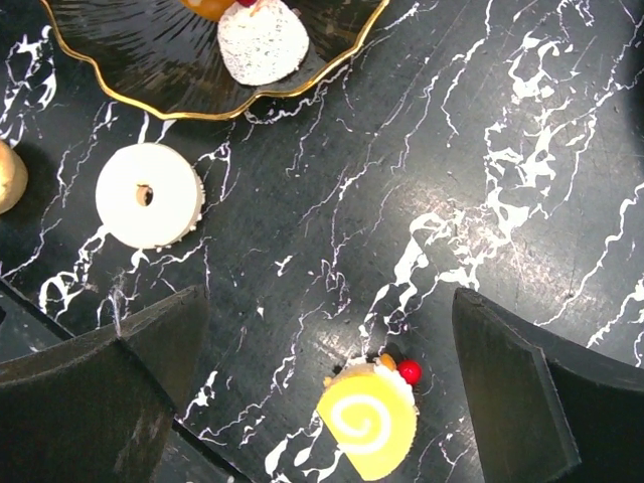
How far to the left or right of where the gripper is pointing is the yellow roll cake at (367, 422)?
Right 1.8 centimetres.
